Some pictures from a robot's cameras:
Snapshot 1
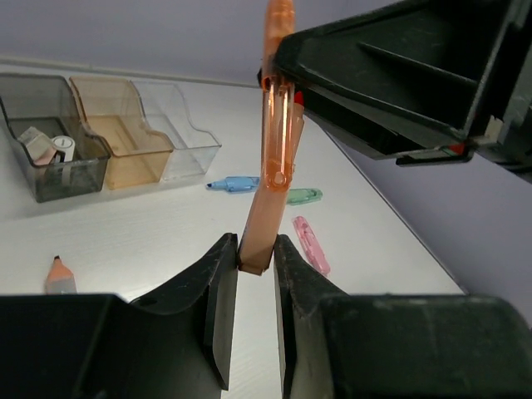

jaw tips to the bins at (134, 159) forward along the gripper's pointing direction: 214 mm
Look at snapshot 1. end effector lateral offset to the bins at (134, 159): Left by 159 mm
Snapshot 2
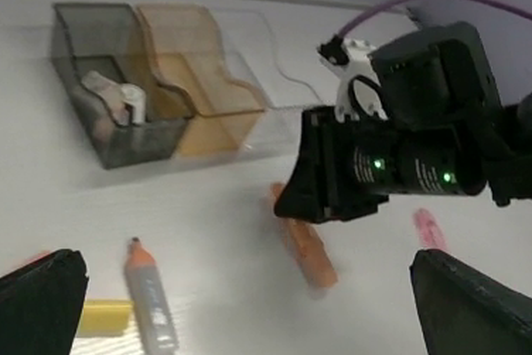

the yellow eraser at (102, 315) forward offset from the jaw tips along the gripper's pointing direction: 107 mm
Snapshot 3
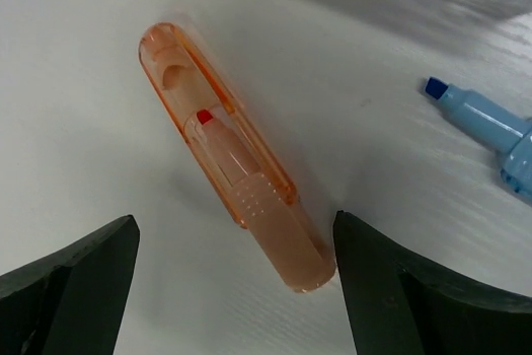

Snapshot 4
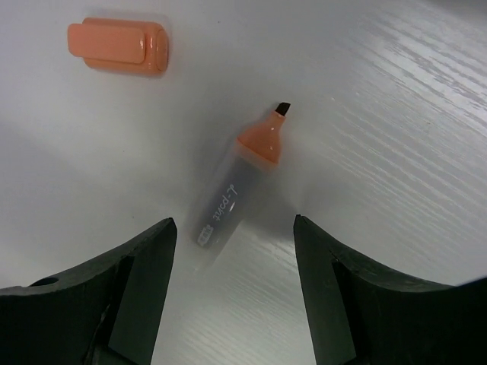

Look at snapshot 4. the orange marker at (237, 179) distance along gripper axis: 13 mm
